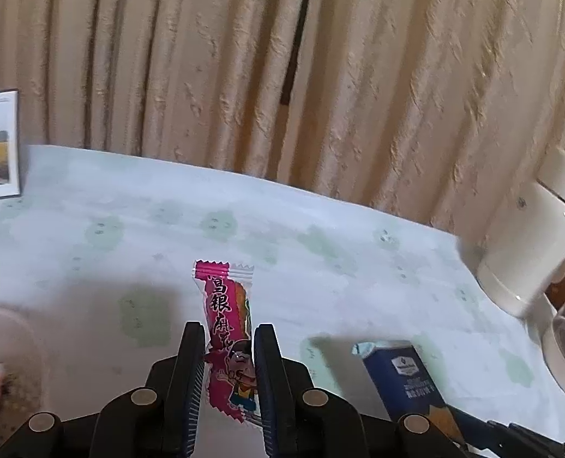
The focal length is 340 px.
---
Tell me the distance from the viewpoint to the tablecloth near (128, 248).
316 mm
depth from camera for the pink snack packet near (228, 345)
115 mm
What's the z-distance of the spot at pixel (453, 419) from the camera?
190 mm
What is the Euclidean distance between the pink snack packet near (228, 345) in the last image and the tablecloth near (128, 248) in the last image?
245 mm
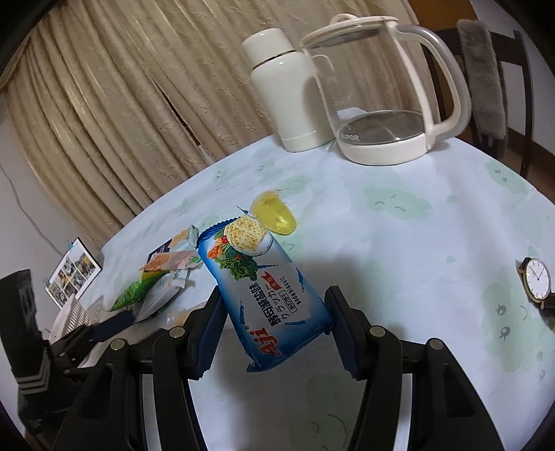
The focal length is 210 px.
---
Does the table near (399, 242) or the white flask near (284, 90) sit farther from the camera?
the white flask
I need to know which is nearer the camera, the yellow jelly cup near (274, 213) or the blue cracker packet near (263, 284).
the blue cracker packet
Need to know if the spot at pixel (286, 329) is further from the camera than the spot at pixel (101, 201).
nope
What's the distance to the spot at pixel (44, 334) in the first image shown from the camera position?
202 mm
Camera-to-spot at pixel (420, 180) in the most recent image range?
182 mm
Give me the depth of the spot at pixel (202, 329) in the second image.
82 mm
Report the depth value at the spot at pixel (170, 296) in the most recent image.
210 mm
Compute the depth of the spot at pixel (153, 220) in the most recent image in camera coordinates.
521 mm
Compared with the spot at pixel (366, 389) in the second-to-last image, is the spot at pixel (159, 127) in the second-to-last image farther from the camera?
yep
